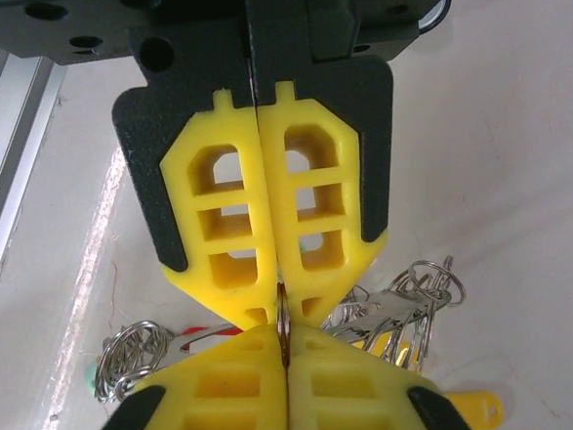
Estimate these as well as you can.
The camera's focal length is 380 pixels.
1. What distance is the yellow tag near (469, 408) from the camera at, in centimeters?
About 23.3 centimeters.
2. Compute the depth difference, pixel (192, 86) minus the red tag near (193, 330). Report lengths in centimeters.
About -15.4 centimeters.
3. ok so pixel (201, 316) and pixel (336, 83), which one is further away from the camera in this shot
Pixel (201, 316).
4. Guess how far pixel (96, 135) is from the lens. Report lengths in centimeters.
About 24.3 centimeters.
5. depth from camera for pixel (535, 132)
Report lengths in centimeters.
About 27.9 centimeters.
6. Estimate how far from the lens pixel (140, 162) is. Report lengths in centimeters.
About 7.5 centimeters.
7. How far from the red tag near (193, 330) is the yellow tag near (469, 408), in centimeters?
About 17.2 centimeters.
